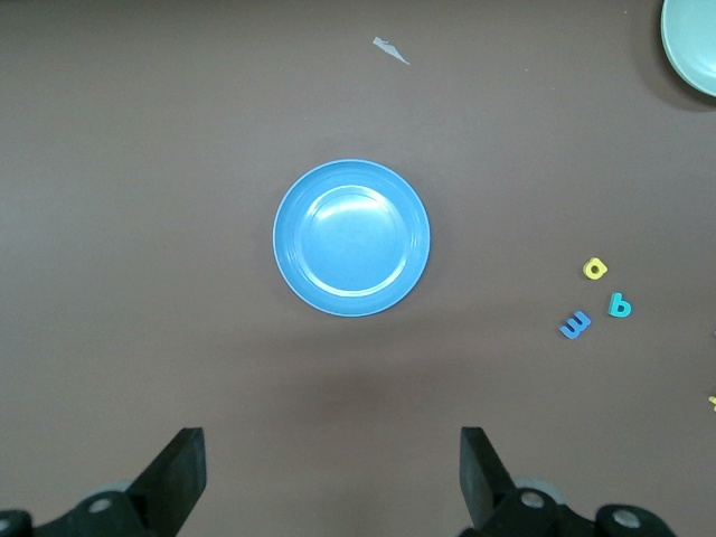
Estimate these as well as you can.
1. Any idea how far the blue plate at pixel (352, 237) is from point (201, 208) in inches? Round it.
roughly 8 inches
